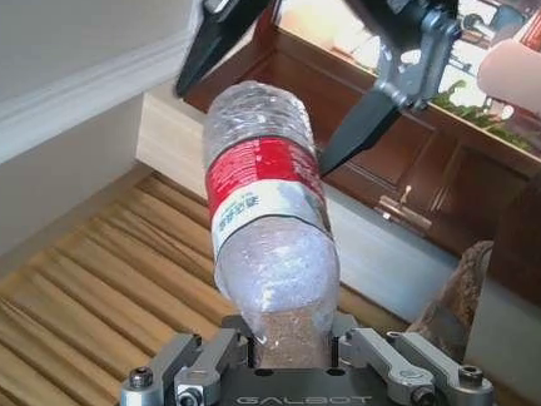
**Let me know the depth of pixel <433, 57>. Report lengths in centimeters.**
24.4 centimeters.

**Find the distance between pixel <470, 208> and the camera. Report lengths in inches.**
Close to 75.5 inches.

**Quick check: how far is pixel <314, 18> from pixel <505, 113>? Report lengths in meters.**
Estimated: 0.877 meters.

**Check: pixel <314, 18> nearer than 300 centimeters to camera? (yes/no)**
yes

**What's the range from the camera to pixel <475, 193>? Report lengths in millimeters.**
Pixel <475, 193> sits about 1928 millimeters away.

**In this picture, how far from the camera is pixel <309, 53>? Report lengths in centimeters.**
Roughly 216.5 centimeters from the viewpoint.

